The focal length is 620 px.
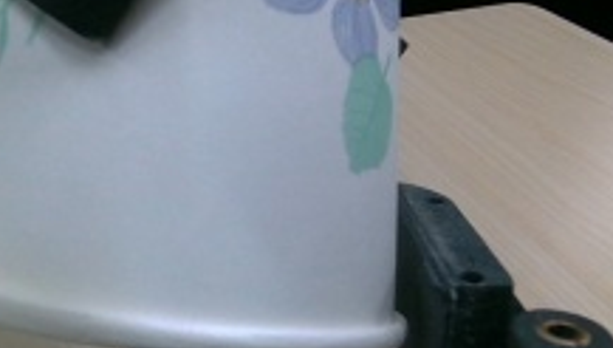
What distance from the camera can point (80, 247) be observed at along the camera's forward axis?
0.210 ft

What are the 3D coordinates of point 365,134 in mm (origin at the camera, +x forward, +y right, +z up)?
(79, 7, 5)

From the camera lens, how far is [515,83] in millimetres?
482

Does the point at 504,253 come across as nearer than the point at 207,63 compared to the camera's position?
No

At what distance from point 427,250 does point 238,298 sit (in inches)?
1.16

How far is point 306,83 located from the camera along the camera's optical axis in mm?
73

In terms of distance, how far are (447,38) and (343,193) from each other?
49.5 centimetres

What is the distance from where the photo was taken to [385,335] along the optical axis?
77 millimetres

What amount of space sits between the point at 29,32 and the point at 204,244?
30mm

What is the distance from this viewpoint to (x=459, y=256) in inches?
3.18

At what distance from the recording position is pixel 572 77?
497 millimetres

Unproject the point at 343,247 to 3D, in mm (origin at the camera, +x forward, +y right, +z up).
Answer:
(75, 4, -9)

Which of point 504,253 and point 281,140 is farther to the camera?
point 504,253

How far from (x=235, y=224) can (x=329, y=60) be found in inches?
0.91

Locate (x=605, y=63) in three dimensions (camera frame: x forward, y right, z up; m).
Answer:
(0.528, 0.251, 0.092)

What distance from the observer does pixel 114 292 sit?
64mm

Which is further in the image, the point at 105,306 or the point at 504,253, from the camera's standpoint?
the point at 504,253

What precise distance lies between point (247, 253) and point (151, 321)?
0.041ft

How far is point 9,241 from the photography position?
0.213ft

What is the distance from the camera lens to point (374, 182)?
8.0 cm
